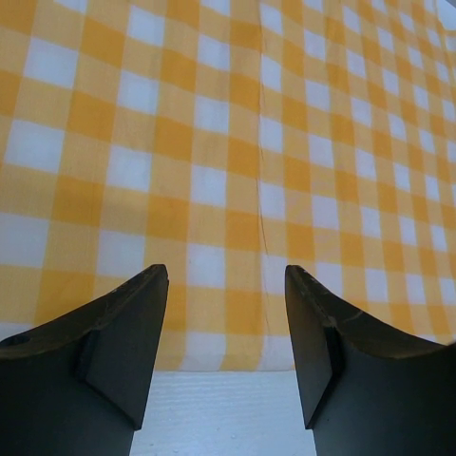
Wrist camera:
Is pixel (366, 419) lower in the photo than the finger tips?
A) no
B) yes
B)
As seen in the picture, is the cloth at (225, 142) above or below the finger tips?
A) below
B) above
B)
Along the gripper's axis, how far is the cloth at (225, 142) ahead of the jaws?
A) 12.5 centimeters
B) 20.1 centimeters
A)
